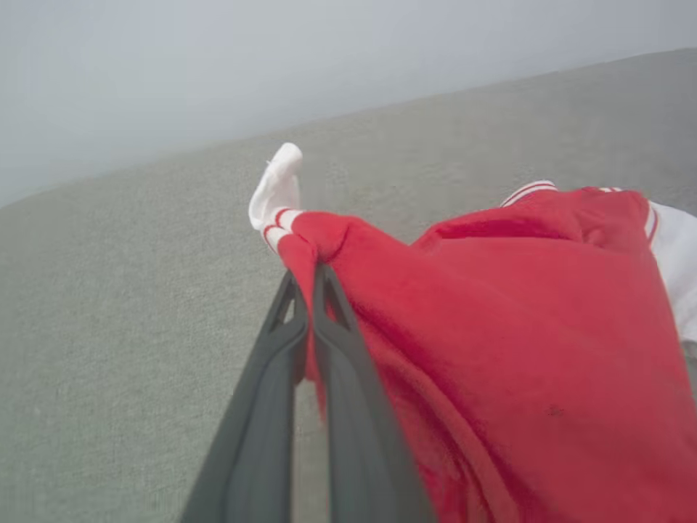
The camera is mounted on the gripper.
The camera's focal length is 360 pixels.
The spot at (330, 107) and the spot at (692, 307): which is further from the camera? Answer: Farther: the spot at (330, 107)
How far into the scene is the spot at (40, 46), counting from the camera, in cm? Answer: It's about 37.9 cm away.
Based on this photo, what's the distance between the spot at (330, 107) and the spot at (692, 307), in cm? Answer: 48.8 cm or so.
